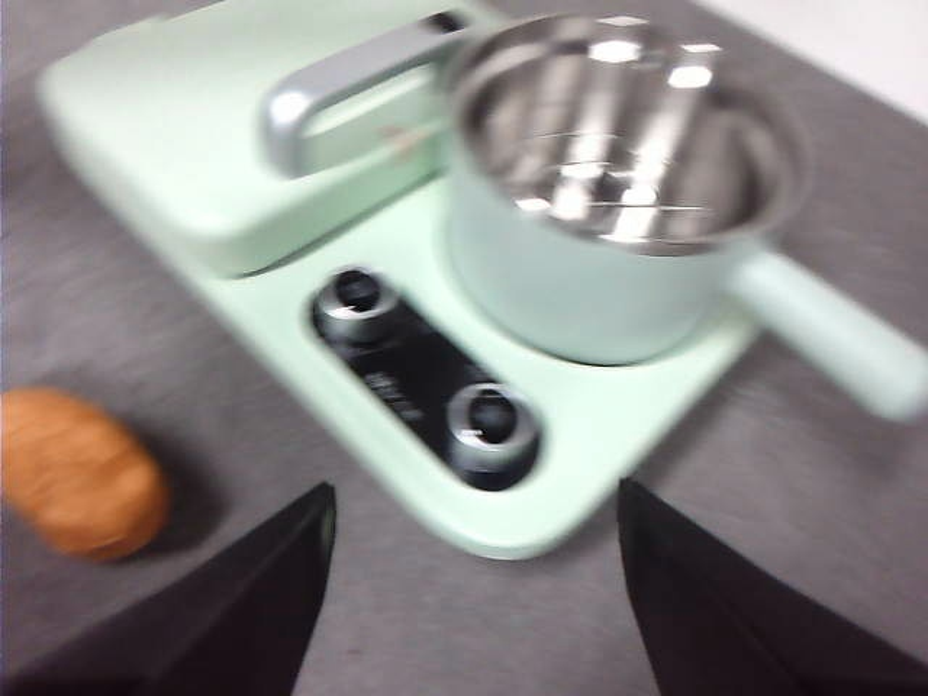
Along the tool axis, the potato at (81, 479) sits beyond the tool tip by 126mm.
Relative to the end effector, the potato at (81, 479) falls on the left.
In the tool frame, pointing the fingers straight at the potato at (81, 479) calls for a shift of 161mm to the left and 75mm down.
